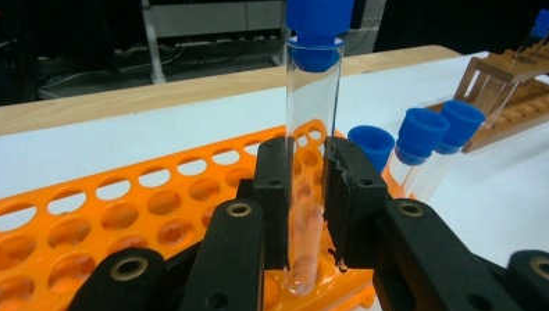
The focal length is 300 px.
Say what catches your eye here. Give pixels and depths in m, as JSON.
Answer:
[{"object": "blue-capped test tube", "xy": [310, 158], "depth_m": 0.076}]

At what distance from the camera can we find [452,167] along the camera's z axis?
0.281 metres

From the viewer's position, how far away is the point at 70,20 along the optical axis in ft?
4.547

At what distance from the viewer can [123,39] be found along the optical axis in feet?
6.198

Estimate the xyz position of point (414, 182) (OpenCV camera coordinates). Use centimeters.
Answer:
(6.7, 1.3, 14.4)

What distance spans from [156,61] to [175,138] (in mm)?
1437

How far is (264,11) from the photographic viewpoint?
1681 millimetres

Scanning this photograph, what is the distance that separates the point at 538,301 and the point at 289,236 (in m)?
0.058

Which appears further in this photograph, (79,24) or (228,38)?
(228,38)

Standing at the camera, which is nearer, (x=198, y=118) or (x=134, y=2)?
(x=198, y=118)

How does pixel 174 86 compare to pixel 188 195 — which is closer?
pixel 188 195

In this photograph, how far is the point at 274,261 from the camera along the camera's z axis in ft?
0.293

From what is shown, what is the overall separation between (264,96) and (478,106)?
22.3 cm

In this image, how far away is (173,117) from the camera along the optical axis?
0.311 m

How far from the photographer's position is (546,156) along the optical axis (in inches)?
12.03

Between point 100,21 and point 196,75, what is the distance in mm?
544

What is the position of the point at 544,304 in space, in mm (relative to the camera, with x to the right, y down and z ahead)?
(46, 26, 51)

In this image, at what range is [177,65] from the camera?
182.0 centimetres
